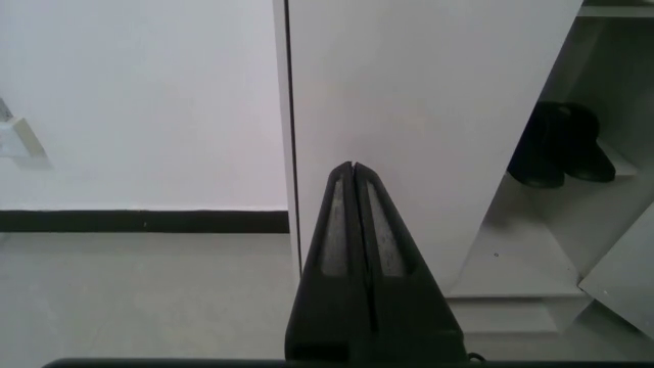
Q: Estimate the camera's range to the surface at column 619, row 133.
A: ~51.9 cm
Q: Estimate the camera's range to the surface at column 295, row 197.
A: ~39.4 cm
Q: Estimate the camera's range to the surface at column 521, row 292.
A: ~57.2 cm
